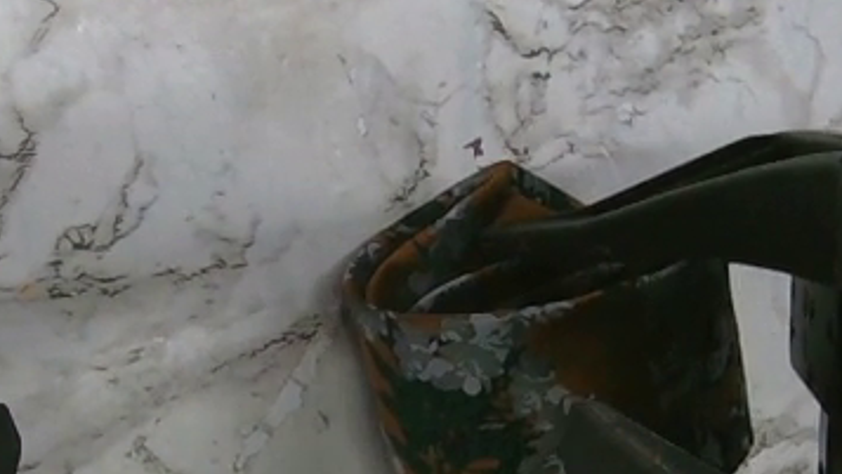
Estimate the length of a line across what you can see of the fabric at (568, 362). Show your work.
Actual size: about 8.5 cm
Opposite edges: (380, 420), (732, 312)
Apparent size = sqrt((732 - 380)^2 + (420 - 312)^2) = 368 px
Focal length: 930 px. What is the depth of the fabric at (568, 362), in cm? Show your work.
Distance = focal length * actual size / apparent size = 930 * 8.5 / 368 = 21.5 cm
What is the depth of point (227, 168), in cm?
21.4
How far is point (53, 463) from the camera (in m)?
0.201
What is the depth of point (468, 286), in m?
0.228
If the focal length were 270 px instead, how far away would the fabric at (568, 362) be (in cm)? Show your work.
Distance = focal length * actual size / apparent size = 270 * 8.5 / 368 = 6.2 cm
